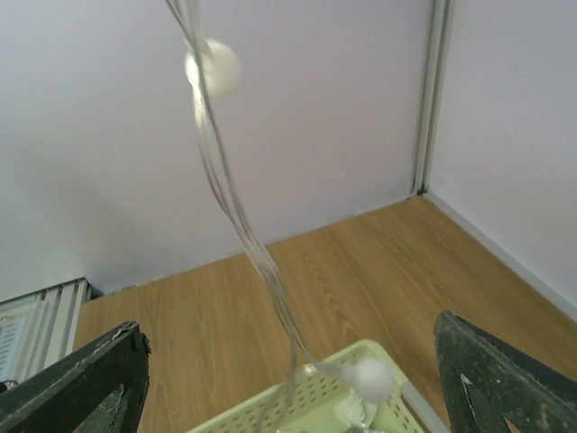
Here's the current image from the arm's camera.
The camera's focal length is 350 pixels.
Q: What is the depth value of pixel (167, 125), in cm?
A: About 55.7 centimetres.
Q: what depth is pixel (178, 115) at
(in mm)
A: The depth is 552 millimetres.
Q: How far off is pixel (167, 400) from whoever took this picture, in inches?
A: I'd estimate 18.5 inches.
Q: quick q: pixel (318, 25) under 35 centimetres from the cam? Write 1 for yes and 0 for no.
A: 0
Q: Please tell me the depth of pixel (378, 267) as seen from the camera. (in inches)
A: Approximately 24.0 inches.
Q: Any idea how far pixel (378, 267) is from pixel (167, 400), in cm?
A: 38.2 centimetres or so.
